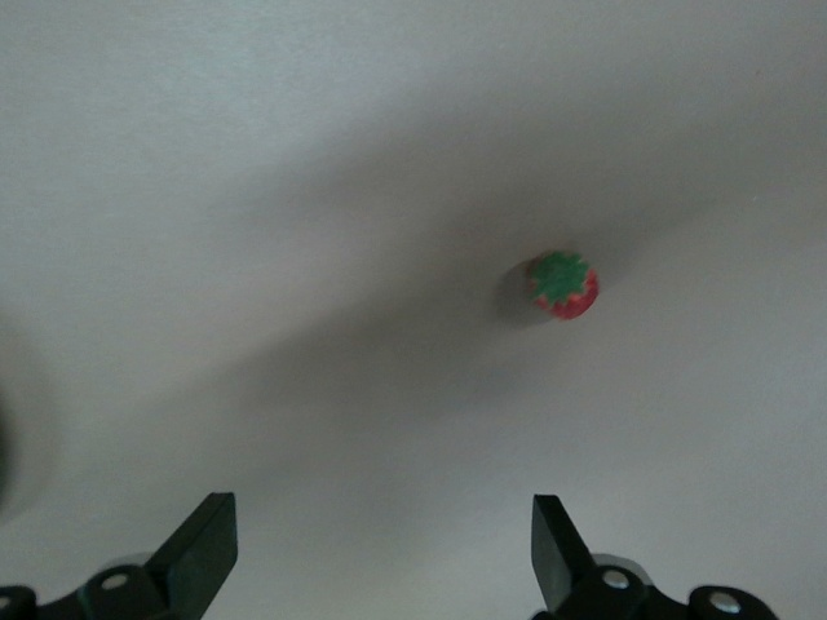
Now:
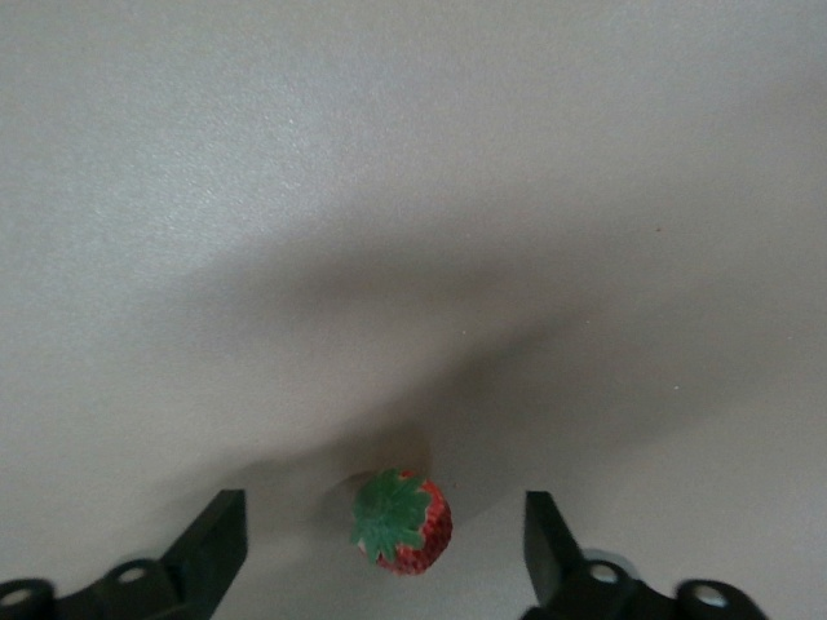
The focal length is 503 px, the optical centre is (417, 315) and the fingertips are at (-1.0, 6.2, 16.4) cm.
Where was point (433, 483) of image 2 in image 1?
[586, 260]
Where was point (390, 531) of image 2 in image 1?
[565, 285]
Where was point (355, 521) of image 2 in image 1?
[538, 282]
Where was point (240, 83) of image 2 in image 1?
out of view
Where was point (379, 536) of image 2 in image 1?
[557, 288]
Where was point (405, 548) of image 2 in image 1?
[574, 295]
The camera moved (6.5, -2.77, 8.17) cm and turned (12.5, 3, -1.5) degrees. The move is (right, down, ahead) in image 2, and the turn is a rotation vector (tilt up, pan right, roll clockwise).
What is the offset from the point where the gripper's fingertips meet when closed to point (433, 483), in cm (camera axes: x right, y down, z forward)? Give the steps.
Match in image 1: (586, 260)
Lens distortion: small
With the camera's turn undone = (586, 260) rotated by (-12.5, -3, 1.5) degrees = (557, 374)
Disparity in x = 557 − 433 = 124 px
Pixels from centre = 557 − 417 = 140 px
Depth = (focal length × move right − pixels from centre × move ahead) / disparity = (503 × 6.5 − 140 × 8.17) / 124 = (3269.5 − 1143.8) / 124 = 2125.7 / 124 = 17.1 cm
Right of the camera = (x − centre x) × depth / focal length = (433 − 417) × 17.1 / 503 = 0.5 cm
Down from the camera = (y − centre y) × depth / focal length = (483 − 315) × 17.1 / 503 = 5.7 cm
Offset = (right, down, depth) − fingertips = (0.5, 5.7, 17.1) − (-1.0, 6.2, 16.4) = (1.5, -0.5, 0.7) cm
Would closing now pinch that exact spot? maybe
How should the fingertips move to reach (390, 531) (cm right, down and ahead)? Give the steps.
Match in image 1: (565, 285)
Lens distortion: small
With the camera's turn undone = (565, 285) rotated by (-12.5, -3, 1.5) degrees = (538, 399)
Disparity in x = 538 − 390 = 148 px
Pixels from centre = 538 − 417 = 121 px
Depth = (focal length × move right − pixels from centre × move ahead) / disparity = (503 × 6.5 − 121 × 8.17) / 148 = (3269.5 − 988.57) / 148 = 2280.93 / 148 = 15.4 cm
Right of the camera = (x − centre x) × depth / focal length = (390 − 417) × 15.4 / 503 = -0.8 cm
Down from the camera = (y − centre y) × depth / focal length = (531 − 315) × 15.4 / 503 = 6.6 cm
Offset = (right, down, depth) − fingertips = (-0.8, 6.6, 15.4) − (-1.0, 6.2, 16.4) = (0.2, 0.4, -1.0) cm
Would closing now pinch that exact spot? yes
